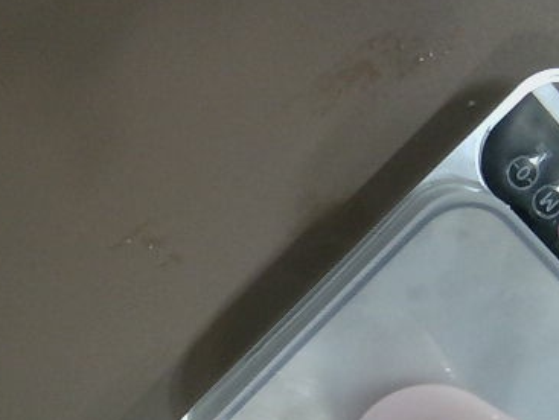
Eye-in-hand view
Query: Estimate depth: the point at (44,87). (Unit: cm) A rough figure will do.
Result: 25
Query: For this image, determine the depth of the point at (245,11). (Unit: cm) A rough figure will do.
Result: 25
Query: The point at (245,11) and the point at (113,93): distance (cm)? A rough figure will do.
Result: 5
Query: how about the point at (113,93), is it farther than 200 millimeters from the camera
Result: Yes.
